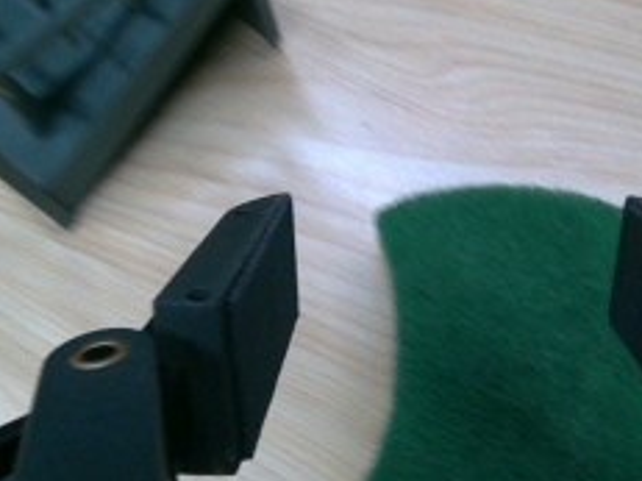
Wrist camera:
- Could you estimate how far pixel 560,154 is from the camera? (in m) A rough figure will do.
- That's 0.18 metres.
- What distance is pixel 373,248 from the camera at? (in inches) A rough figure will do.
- Maybe 7 inches.
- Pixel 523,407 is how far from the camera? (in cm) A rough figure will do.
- Around 14 centimetres.
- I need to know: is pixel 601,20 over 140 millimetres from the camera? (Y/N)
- Y
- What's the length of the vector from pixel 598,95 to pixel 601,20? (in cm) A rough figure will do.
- That's roughly 3 centimetres.
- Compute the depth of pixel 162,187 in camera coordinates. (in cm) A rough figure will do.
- Approximately 20 centimetres.
